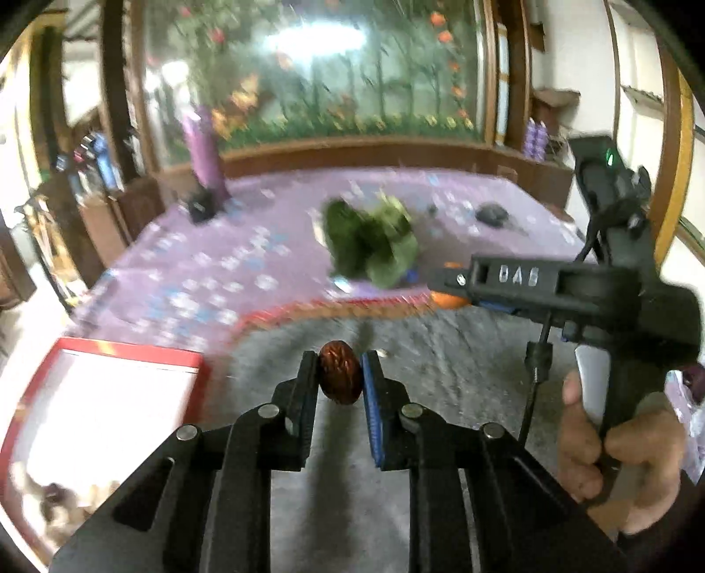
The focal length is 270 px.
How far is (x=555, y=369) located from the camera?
18.5cm

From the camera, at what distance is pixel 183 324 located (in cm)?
26.6

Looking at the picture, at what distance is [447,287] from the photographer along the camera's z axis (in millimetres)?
175

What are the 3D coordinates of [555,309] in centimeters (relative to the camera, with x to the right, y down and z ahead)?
(8.4, 0.8, 8.0)

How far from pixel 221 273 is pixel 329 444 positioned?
0.851 ft

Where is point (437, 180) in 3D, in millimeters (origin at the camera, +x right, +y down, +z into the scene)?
(226, -246, 554)

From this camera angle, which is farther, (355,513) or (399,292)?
(399,292)

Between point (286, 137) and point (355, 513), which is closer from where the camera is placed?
point (355, 513)

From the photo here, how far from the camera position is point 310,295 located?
29.1 centimetres

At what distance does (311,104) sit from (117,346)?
4.272 feet

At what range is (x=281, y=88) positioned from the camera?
101.6 centimetres

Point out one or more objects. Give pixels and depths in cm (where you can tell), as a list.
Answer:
- grey mat (440, 362): 20.9 cm
- orange (447, 300)
- purple bottle (205, 146): 45.0 cm
- date (339, 373): 11.4 cm

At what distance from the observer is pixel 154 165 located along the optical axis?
1101 mm

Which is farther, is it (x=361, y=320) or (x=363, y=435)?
(x=361, y=320)

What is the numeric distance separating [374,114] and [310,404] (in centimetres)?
139.7

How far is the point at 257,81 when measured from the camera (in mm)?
967

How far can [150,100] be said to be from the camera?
89.7cm

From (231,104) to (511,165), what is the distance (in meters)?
1.47
